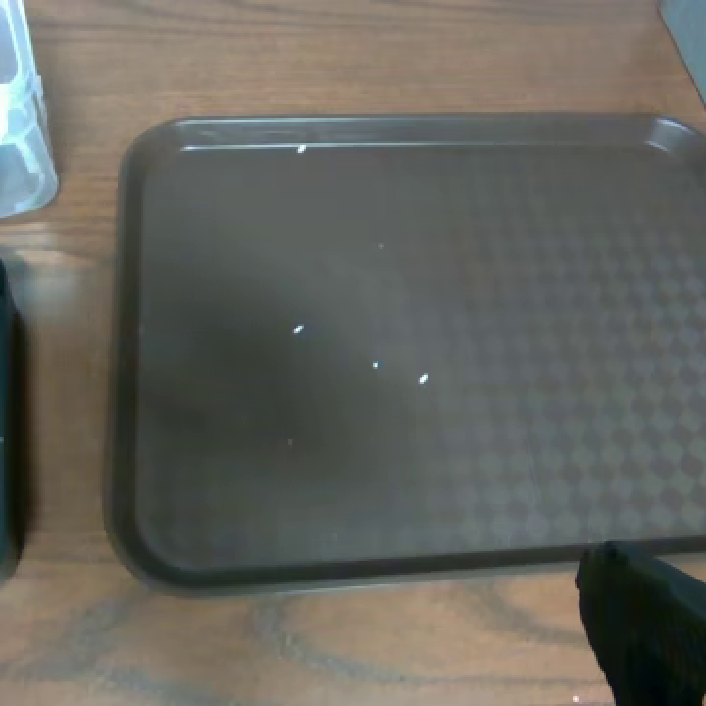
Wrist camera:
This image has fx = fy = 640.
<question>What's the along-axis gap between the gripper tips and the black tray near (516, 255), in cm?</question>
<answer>32.0 centimetres</answer>
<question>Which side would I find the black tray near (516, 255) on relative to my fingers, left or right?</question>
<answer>Right</answer>
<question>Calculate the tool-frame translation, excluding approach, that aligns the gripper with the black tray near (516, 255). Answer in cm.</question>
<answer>Right 15.0 centimetres, down 4.9 centimetres</answer>
